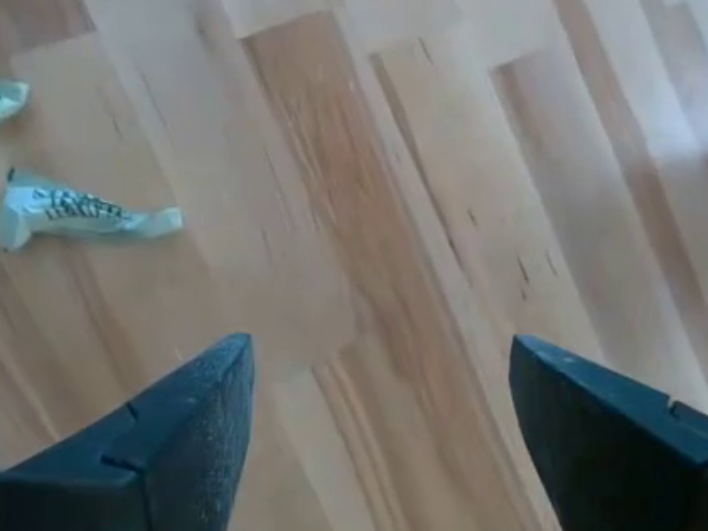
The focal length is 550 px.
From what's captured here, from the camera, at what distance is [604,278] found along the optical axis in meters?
0.240

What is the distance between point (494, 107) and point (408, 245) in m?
0.069

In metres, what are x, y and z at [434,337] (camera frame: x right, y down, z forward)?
(0.031, 0.028, 0.215)

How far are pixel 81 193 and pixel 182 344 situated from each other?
61 millimetres

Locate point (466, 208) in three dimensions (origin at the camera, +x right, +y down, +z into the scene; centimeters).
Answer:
(4.5, -2.3, 22.1)

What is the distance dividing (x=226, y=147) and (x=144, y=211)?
0.037 metres

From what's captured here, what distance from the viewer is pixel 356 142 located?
0.208m

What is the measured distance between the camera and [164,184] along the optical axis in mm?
186

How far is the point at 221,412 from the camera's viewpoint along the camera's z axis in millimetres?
83

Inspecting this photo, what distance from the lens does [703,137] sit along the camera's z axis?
0.258 meters

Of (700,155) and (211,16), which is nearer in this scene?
(211,16)

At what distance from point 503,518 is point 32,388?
0.597 ft

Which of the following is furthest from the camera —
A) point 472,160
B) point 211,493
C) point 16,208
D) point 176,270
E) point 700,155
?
point 700,155

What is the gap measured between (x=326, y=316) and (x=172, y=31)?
115mm

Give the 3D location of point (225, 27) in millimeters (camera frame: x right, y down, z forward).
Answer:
(-47, -86, 194)

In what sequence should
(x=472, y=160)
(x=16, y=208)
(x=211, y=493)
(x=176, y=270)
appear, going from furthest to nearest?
(x=472, y=160)
(x=176, y=270)
(x=16, y=208)
(x=211, y=493)

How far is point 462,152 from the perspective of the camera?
22.1 cm

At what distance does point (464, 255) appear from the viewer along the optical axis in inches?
8.68

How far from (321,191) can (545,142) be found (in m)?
0.101

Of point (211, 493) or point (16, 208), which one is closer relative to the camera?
point (211, 493)

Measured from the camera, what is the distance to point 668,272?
0.822 ft

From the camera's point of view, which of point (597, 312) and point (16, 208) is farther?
point (597, 312)

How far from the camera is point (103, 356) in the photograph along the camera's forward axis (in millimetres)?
179
